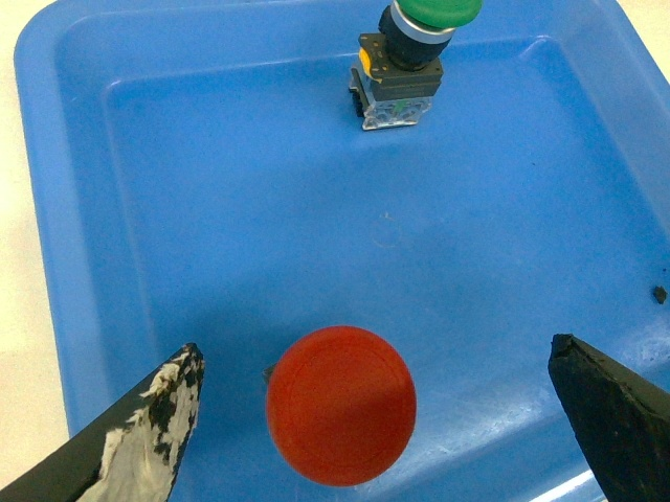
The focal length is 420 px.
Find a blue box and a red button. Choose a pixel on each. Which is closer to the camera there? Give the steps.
Blue box: at (73, 263), depth: about 14.3 cm
Red button: at (340, 404), depth: about 10.5 cm
Compare the depths: 10.5 < 14.3
Closer to the camera: red button
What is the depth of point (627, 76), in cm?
25.3
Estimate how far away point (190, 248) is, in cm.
18.2
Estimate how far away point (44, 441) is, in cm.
15.1
